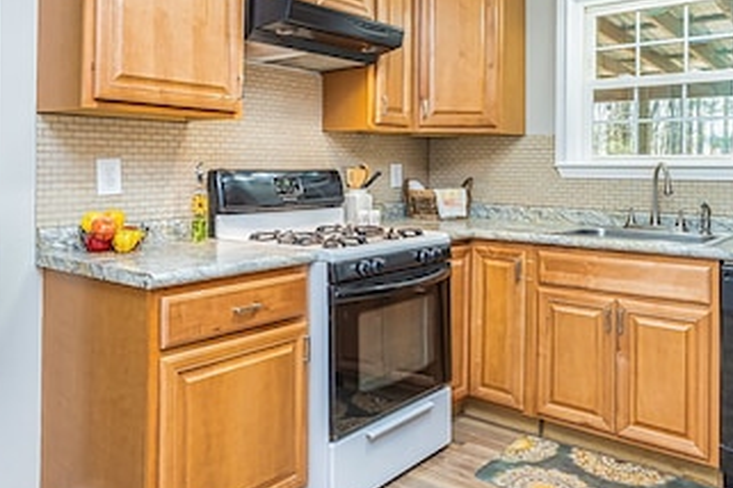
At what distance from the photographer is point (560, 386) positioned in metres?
2.87

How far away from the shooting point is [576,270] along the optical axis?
275 cm

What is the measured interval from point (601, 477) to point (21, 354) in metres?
2.05

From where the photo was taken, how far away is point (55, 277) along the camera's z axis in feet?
6.82

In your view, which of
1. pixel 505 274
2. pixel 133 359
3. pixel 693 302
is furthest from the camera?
pixel 505 274

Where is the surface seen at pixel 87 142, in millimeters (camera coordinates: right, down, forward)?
(-931, -342, 2224)

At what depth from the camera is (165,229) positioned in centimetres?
252

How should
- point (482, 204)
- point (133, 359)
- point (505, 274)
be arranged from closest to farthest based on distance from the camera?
point (133, 359) → point (505, 274) → point (482, 204)

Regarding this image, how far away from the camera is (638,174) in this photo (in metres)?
3.21

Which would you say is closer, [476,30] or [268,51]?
[268,51]

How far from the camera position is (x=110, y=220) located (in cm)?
213

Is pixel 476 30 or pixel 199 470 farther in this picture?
pixel 476 30

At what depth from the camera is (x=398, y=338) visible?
8.41 ft

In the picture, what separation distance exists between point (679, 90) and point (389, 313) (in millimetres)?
1774

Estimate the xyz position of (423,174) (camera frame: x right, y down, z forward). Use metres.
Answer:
(0.32, -0.41, 3.89)

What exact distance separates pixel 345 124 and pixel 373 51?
1.41 ft

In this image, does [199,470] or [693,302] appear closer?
[199,470]

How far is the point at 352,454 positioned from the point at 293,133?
55.8 inches

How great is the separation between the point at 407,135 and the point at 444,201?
46 centimetres

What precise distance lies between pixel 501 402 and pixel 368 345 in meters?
0.92

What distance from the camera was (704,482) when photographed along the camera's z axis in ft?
8.63

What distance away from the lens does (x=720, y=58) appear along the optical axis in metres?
3.02

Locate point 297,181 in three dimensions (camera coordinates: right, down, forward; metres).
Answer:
(-0.30, -0.28, 2.93)
